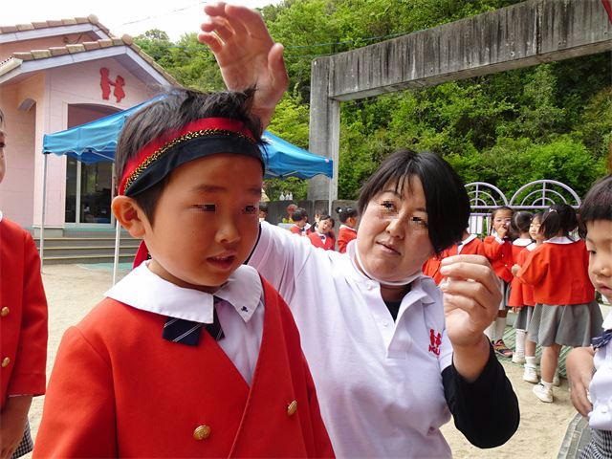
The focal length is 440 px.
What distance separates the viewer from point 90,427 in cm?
75

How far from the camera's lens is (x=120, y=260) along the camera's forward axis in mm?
10453

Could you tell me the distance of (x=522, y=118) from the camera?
15125mm

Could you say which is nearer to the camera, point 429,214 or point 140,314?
point 140,314

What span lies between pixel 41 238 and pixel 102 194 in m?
4.46

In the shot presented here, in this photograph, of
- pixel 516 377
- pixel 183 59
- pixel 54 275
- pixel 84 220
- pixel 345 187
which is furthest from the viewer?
pixel 183 59

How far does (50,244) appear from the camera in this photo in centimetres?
957

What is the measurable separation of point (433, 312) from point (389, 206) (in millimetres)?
338

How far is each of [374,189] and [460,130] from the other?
15.9 m

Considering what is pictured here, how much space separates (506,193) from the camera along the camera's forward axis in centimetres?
1361

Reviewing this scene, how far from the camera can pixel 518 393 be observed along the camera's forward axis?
372 cm

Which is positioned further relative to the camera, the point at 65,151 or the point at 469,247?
the point at 65,151

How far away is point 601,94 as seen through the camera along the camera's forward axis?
564 inches

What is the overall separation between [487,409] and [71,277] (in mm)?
8448

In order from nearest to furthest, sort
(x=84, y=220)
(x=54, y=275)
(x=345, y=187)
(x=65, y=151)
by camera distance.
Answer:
(x=65, y=151), (x=54, y=275), (x=84, y=220), (x=345, y=187)

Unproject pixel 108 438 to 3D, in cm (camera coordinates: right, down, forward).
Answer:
(-35, 37, 78)

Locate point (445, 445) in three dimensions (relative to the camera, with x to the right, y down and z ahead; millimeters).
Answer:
(374, 580, 1182)

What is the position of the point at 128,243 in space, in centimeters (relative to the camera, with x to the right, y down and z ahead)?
(-450, 35, 1115)

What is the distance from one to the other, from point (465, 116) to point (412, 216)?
16.0m

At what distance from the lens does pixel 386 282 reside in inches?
50.9

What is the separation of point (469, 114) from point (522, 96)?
1.81 metres

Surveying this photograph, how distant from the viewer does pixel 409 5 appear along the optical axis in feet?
53.9

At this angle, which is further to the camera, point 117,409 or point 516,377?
point 516,377
